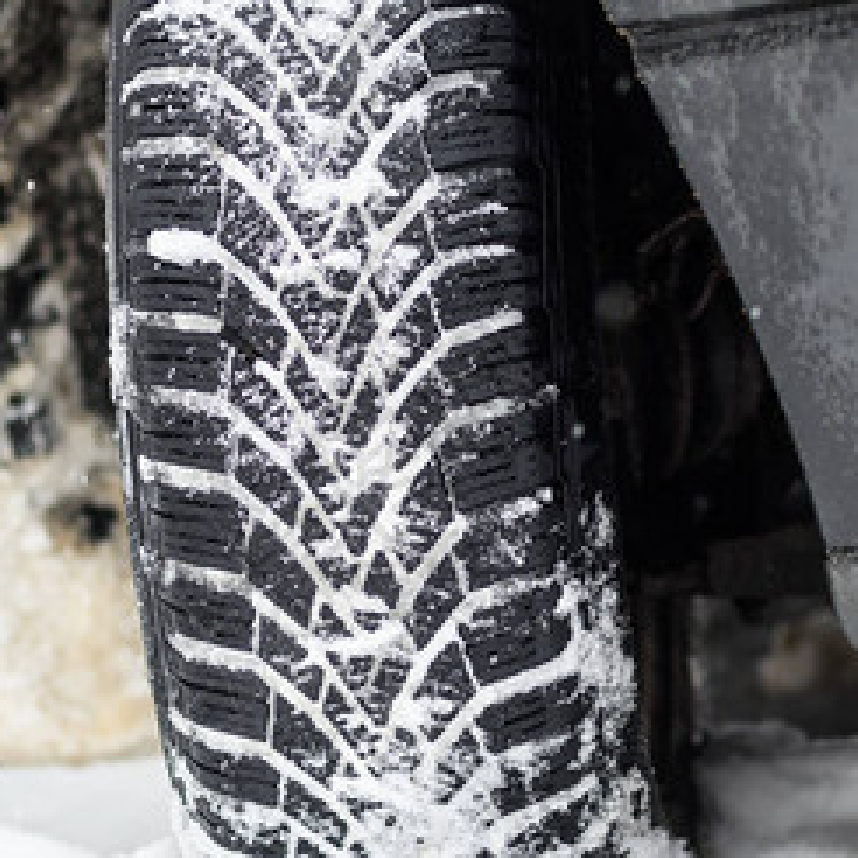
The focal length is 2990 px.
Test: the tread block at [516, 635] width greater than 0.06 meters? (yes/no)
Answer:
no
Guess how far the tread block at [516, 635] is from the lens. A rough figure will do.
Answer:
1.2 meters
